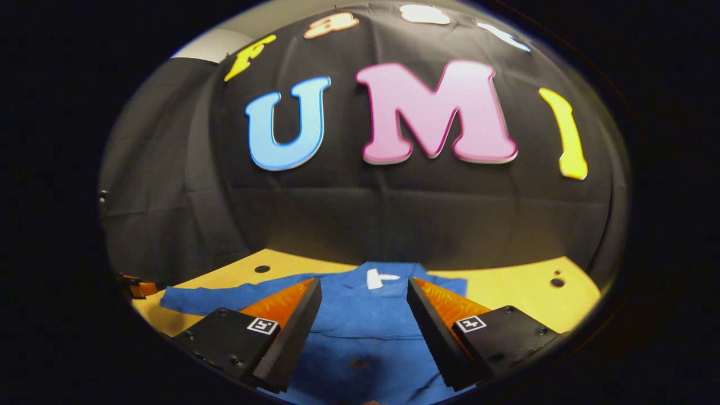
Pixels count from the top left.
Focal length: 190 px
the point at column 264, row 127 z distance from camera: 453 mm
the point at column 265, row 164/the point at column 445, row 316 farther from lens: The point at column 265, row 164
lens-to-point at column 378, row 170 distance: 401 mm
